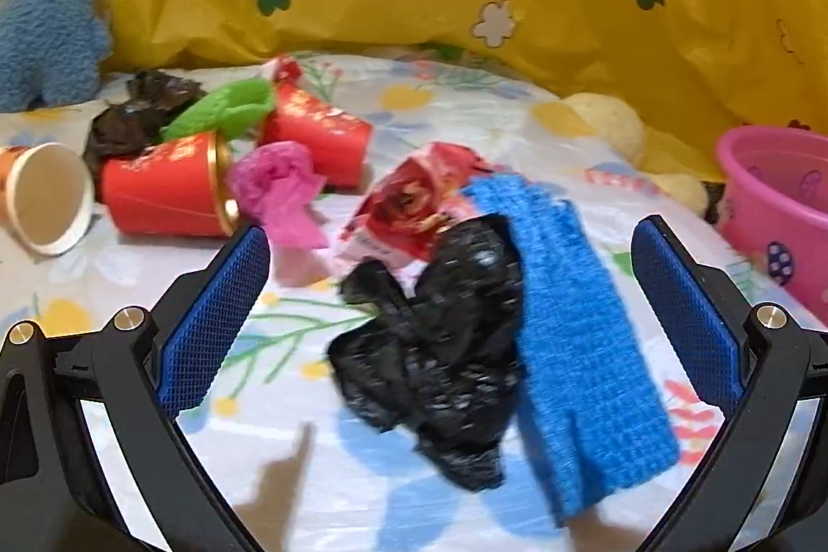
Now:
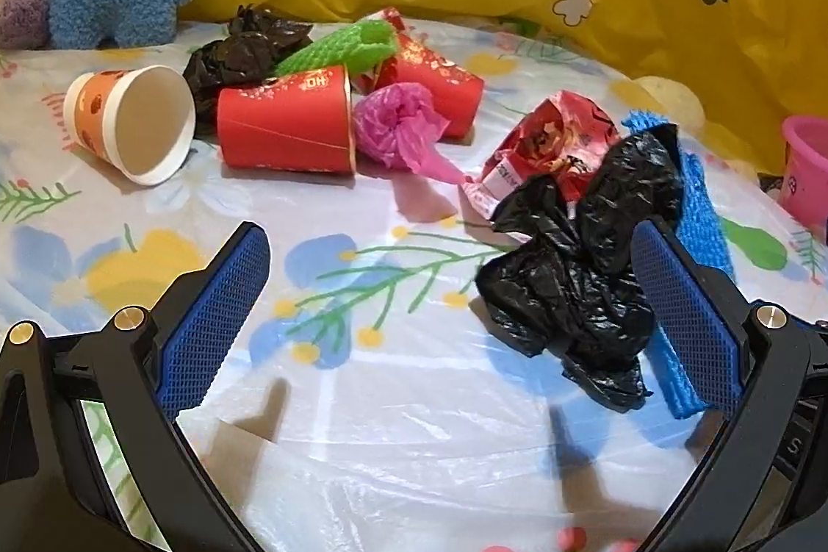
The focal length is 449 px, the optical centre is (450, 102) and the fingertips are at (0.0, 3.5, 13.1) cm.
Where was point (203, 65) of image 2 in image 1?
[94, 136]
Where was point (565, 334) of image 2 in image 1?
[413, 415]
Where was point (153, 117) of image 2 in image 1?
[51, 191]
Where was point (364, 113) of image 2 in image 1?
[237, 177]
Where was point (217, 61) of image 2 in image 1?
[104, 132]
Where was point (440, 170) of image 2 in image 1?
[301, 235]
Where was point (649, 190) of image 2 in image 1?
[472, 291]
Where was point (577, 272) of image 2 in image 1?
[416, 359]
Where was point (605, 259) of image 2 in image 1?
[439, 350]
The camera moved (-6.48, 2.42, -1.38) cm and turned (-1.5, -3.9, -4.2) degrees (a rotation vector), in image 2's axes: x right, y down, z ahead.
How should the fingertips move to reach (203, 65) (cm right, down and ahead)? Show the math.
Same point in image 1: (94, 136)
Lens distortion: too large to triangulate
Depth ~ 26.2 cm
Right of the camera ~ -16.3 cm
Down from the camera ~ -2.4 cm
From the fingertips = (right, down, depth) - fingertips = (-16.3, -2.4, 26.2) - (0.0, 3.5, 13.1) = (-16.3, -5.9, 13.1) cm
Between the fingers? no
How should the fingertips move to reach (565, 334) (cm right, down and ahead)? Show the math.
Same point in image 1: (413, 415)
Lens distortion: too large to triangulate
Depth ~ 17.0 cm
Right of the camera ~ 4.9 cm
Down from the camera ~ 10.0 cm
From the fingertips = (right, down, depth) - fingertips = (4.9, 10.0, 17.0) - (0.0, 3.5, 13.1) = (4.9, 6.5, 3.9) cm
Between the fingers? no
